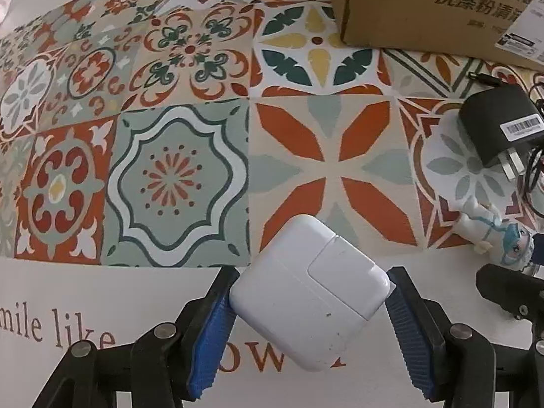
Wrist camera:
In the real scene, the white power adapter @ x=308, y=293 and the small figurine @ x=507, y=239 are separated by 0.11 metres, point to point.
Edge to edge, the white power adapter @ x=308, y=293 spans 0.04 metres.
For the small figurine @ x=507, y=239 versus the white power adapter @ x=308, y=293, closer to the camera is the white power adapter.
